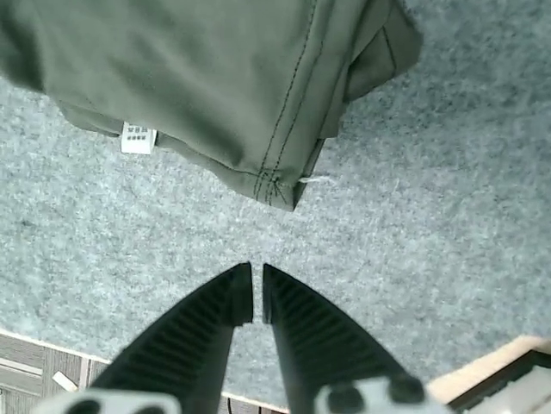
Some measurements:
Can you estimate how far the surface at (464, 84) is from the surface at (96, 340) in centimeters? A rough figure will do.
24
What's the camera's distance to the surface at (245, 299) in centimeters? A rough figure will do.
12
For this image, determine the depth of the surface at (165, 53). I need it in centimeters. A rough figure will do.
14
How far from the camera would you say the surface at (464, 84) is in centimeters? A rough figure will do.
17
Depth estimate for the surface at (471, 391), please. I need it in centimeters. A rough figure will do.
22
What's the depth of the surface at (96, 340) in this frame in centimeters? A rough figure will do.
24
I'd like the distance from the camera to the surface at (66, 363). I need it in centimeters. A rough figure will do.
117
Work out how far the surface at (145, 374) is from the camera's viewpoint. I need it in centimeters. A rough figure will do.
8
